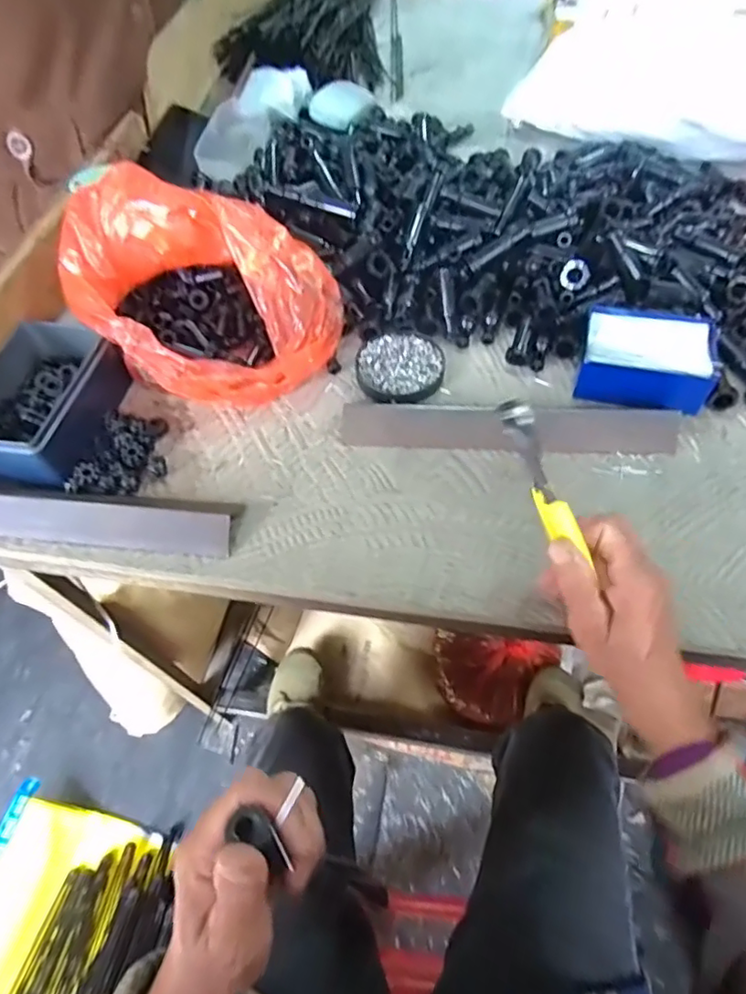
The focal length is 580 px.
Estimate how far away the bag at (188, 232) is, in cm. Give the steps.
Opposite edges: (59, 247), (340, 343)
Physical span ≈ 27.2 cm
Apparent span = √((340 - 59)² + (343 - 247)²) = 297 px
Depth = focal length × physical span / apparent span = 580 × 27.2 / 297 = 53.1 cm
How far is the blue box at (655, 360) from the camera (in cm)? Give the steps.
Opposite edges: (583, 354), (719, 373)
Physical span ≈ 12.2 cm
Apparent span = √((719 - 583)² + (373 - 354)²) = 137 px
Depth = focal length × physical span / apparent span = 580 × 12.2 / 137 = 51.6 cm
